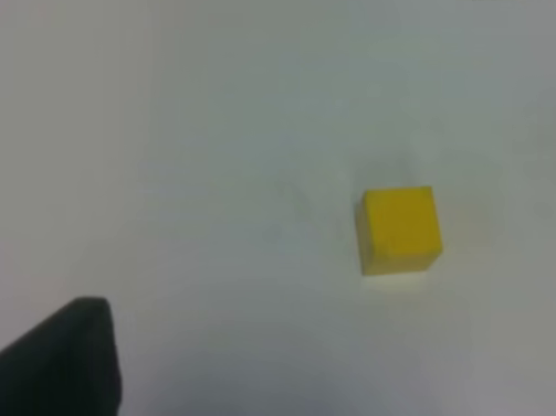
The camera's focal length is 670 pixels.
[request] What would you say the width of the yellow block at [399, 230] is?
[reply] 1.9 inches
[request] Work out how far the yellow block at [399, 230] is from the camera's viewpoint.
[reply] 14.5 inches
